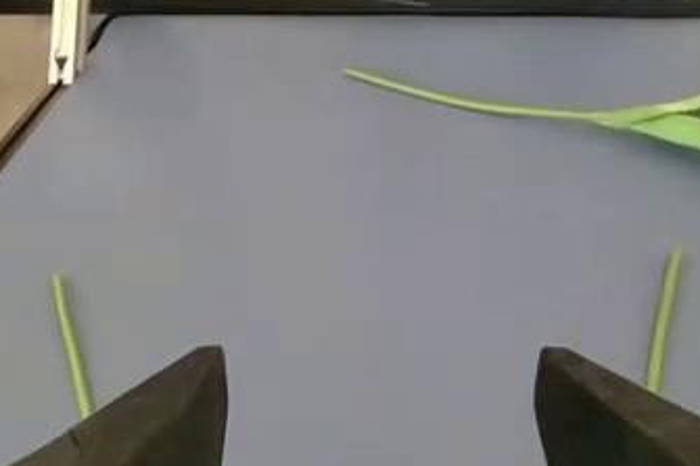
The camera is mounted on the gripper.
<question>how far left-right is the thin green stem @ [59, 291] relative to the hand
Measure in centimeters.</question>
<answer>Left 14.7 centimeters</answer>
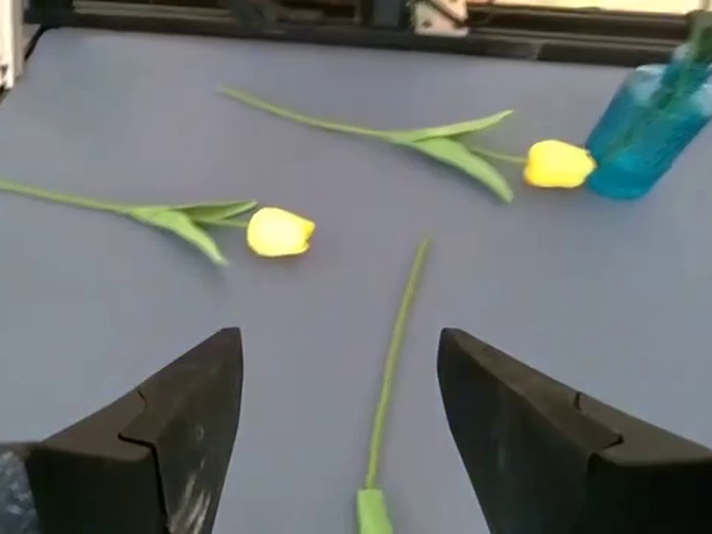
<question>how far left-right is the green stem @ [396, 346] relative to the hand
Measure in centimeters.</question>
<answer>Right 5.3 centimeters</answer>
